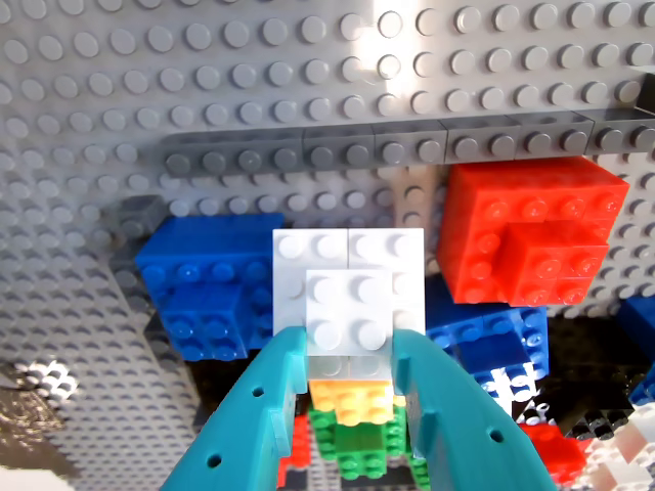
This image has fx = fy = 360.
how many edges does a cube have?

a cube has twelve edges.

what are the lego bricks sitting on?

a grey studded baseplate

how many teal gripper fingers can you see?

there are two teal gripper fingers.

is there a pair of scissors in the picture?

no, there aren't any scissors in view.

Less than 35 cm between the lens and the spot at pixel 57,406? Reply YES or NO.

YES.

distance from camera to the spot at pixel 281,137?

8.2 cm.

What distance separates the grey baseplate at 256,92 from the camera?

8.4 cm.

